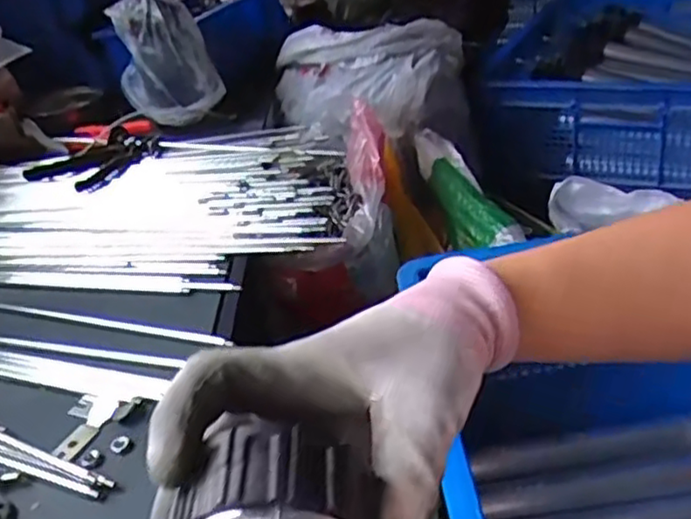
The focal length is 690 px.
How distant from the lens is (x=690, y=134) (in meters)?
1.270

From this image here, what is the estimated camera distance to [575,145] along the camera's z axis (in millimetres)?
1489

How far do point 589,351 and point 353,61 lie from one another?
1097 millimetres

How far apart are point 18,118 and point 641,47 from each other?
5.634ft

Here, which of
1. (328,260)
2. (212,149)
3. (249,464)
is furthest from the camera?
(212,149)

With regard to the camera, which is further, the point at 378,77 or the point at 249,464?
the point at 378,77

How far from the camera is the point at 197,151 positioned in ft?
3.412

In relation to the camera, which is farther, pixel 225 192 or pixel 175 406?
pixel 225 192

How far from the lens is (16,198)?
0.954m

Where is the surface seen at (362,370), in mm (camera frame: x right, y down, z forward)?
(7, 41, 260)

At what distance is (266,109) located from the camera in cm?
140.8

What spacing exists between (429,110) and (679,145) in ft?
1.566

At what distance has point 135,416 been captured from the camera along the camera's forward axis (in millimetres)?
570

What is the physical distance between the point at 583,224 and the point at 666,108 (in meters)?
0.366

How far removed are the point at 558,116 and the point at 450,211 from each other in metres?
0.501

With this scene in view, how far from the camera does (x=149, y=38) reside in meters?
1.120

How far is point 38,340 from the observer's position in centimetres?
68.1

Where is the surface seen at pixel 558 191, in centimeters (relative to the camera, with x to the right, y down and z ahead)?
(34.1, -10.8, 110.1)

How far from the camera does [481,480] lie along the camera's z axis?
908 millimetres

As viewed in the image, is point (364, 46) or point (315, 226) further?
point (364, 46)

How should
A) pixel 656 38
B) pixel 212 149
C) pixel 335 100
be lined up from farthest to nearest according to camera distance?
pixel 656 38
pixel 335 100
pixel 212 149

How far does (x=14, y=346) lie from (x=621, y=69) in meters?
1.717

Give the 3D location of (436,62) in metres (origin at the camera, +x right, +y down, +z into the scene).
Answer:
(0.184, -0.399, 1.394)
